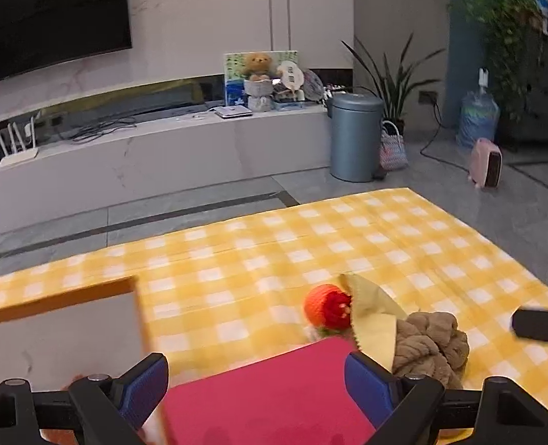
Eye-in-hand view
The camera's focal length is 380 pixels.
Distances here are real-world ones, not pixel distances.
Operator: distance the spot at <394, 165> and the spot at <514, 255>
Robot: The spot at <394, 165> and the spot at <514, 255> are 0.78 meters apart.
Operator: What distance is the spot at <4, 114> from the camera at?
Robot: The depth of the spot at <4, 114> is 1.35 meters.
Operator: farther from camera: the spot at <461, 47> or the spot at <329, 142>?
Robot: In terms of distance to the camera, between the spot at <461, 47> and the spot at <329, 142> the larger belongs to the spot at <461, 47>.
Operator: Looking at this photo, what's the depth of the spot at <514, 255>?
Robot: In camera coordinates, the spot at <514, 255> has a depth of 1.14 meters.
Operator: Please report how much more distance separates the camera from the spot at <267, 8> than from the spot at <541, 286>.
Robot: The difference in camera distance, the spot at <267, 8> minus the spot at <541, 286>, is 1.19 meters.
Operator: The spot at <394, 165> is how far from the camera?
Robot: Looking through the camera, the spot at <394, 165> is about 1.77 meters away.
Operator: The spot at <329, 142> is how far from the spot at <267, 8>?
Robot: From the spot at <267, 8> to the spot at <329, 142> it is 0.71 meters.
